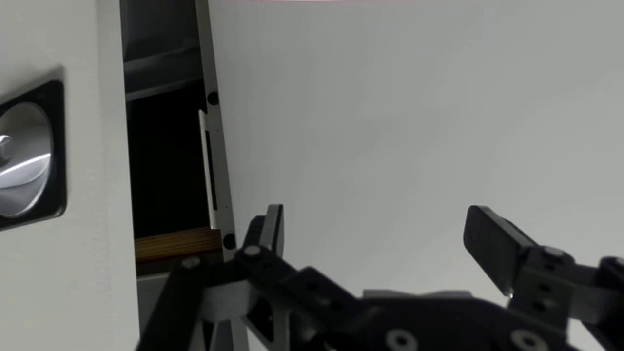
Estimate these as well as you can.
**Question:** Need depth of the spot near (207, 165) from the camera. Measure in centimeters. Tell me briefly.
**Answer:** The spot near (207, 165) sits about 32.5 cm away.

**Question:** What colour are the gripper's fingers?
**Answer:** The gripper's fingers are black.

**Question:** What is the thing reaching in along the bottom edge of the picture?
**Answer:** A robot gripper

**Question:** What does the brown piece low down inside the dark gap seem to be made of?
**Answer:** Wood

